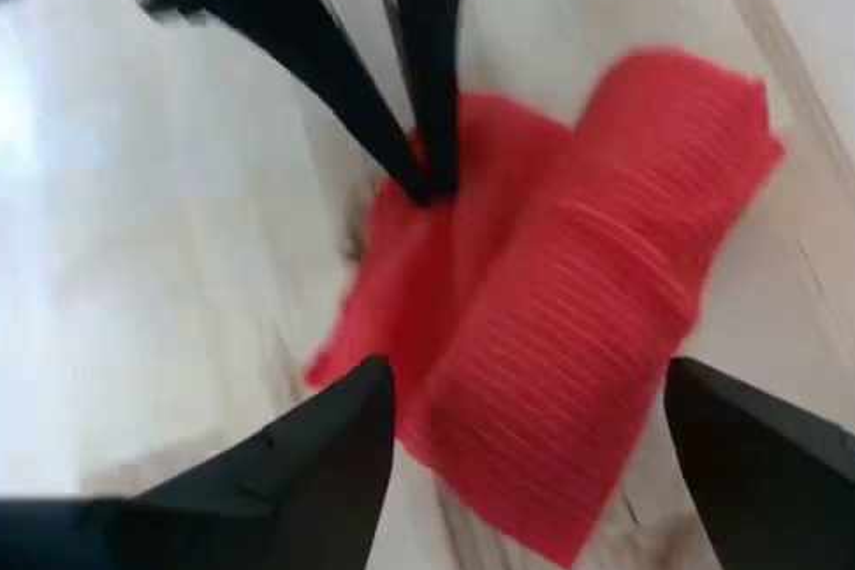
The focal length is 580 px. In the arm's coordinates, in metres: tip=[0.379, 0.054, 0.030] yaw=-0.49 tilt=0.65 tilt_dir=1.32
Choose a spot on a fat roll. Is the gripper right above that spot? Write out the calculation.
Fat roll: pixel (621, 289)
Where the gripper would land: (541, 382)
Error right in the image: about 0.016 m
Error up in the image: about 0.017 m
Image right, in the arm's axes = (cos(yaw), sin(yaw)) = (cos(-0.49), sin(-0.49)) = (0.882, -0.471)
Image up, in the arm's axes = (-sin(yaw), cos(yaw)) = (0.471, 0.882)
Move = error right * image right + error up * image up = 0.016 * (0.882, -0.471) + 0.017 * (0.471, 0.882) = (0.022, 0.007) m
New position = tip + move = (0.379, 0.054) + (0.022, 0.007) = (0.401, 0.061) m
Length of the move = sqrt(0.022^2 + 0.007^2) = 0.023 m
Lined up (within 0.02 m)? 0.023 >= 0.02, so no
